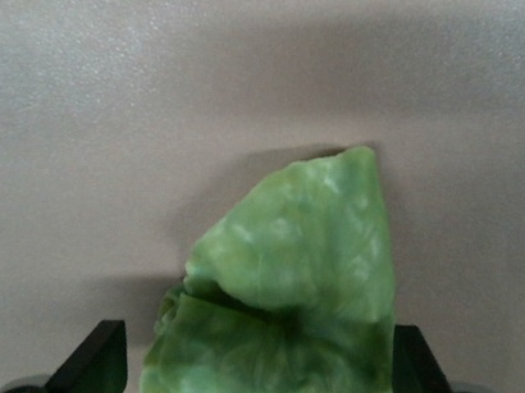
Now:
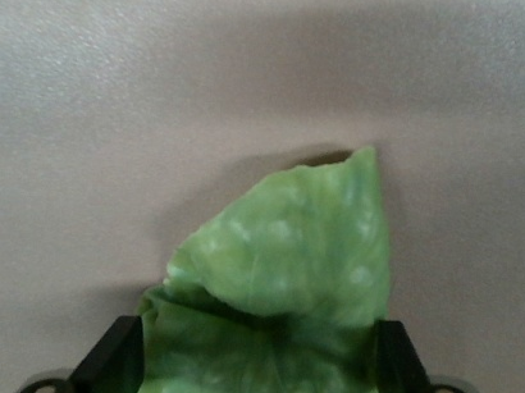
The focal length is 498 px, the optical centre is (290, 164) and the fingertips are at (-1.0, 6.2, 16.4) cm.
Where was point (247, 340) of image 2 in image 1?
[260, 331]
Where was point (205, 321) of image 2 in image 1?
[222, 314]
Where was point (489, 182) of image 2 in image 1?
[495, 187]
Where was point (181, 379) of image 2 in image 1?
[199, 369]
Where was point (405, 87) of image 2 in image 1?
[418, 98]
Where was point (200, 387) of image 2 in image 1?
[216, 376]
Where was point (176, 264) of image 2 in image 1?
[192, 263]
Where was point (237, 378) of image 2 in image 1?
[250, 366]
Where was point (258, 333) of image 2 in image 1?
[271, 326]
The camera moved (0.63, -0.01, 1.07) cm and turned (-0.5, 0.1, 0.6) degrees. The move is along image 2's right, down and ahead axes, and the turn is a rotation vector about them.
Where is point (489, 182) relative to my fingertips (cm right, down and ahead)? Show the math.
In image 1: (495, 187)
Lens distortion: small
With the camera's turn undone = (495, 187) rotated by (0.5, -0.1, -0.6) degrees = (494, 180)
Parallax in x = 494 - 489 = 5 px, too small to triangulate
Estimated depth ~ 15.8 cm
Right of the camera = (x - centre x) * depth / focal length = (489 - 290) * 15.8 / 498 = 6.3 cm
Down from the camera = (y - centre y) * depth / focal length = (182 - 164) * 15.8 / 498 = 0.6 cm
Offset = (right, down, depth) - fingertips = (6.3, 0.6, 15.8) - (-1.0, 6.2, 16.4) = (7.3, -5.6, -0.6) cm
Would the fingertips close on that exact spot? no
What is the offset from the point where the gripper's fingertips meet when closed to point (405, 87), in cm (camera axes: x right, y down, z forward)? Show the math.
In image 1: (418, 98)
Lens distortion: small
With the camera's turn undone = (418, 98) rotated by (0.5, -0.1, -0.6) degrees = (417, 92)
Parallax in x = 417 - 405 = 12 px
Pixels from centre = 417 - 290 = 127 px
Depth = (focal length * move right - pixels from centre * move ahead) / parallax = (498 * 0.63 - 127 * 1.07) / 12 = (313.74 - 135.89) / 12 = 177.85 / 12 = 14.8 cm
Right of the camera = (x - centre x) * depth / focal length = (405 - 290) * 14.8 / 498 = 3.4 cm
Down from the camera = (y - centre y) * depth / focal length = (87 - 164) * 14.8 / 498 = -2.3 cm
Offset = (right, down, depth) - fingertips = (3.4, -2.3, 14.8) - (-1.0, 6.2, 16.4) = (4.4, -8.5, -1.6) cm
Would the fingertips close on that exact spot? no
